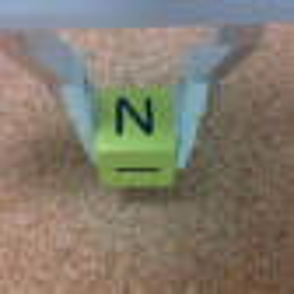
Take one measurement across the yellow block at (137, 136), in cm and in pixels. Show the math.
Physical span: about 3.3 cm
Opposite edges: (96, 136), (173, 136)
Span in pixels = 173 - 96 = 77 px
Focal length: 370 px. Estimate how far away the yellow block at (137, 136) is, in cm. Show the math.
Depth = focal length * physical span / span in pixels = 370 * 3.3 / 77 = 15.9 cm
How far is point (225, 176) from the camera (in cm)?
20.9
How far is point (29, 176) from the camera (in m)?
0.21
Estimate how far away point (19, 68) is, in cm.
25.2
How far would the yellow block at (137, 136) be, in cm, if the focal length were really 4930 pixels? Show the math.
Depth = focal length * physical span / span in pixels = 4930 * 3.3 / 77 = 211.3 cm
